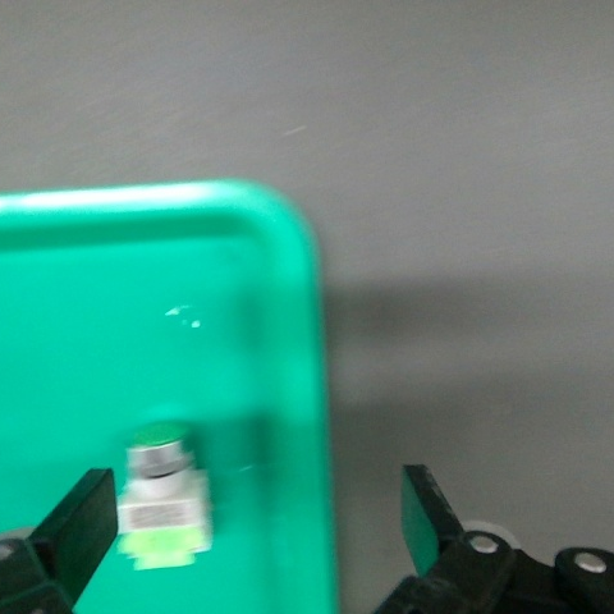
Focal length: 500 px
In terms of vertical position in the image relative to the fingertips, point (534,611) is further down.
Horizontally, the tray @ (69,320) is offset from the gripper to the left.
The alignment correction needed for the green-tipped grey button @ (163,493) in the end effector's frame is 5 cm left and 3 cm down.
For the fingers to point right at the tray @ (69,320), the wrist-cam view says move up.
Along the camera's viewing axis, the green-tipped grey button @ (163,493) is 23 cm out.
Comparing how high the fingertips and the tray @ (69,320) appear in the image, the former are lower.
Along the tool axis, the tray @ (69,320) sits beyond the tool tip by 8 cm.
